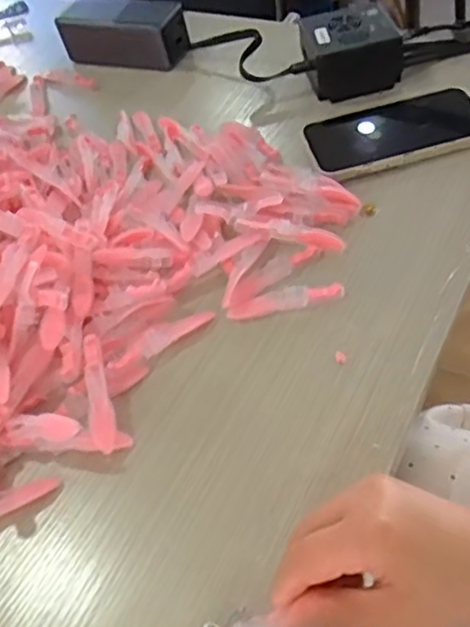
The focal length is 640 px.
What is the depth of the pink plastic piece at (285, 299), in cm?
42.8
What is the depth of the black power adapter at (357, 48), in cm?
57.0
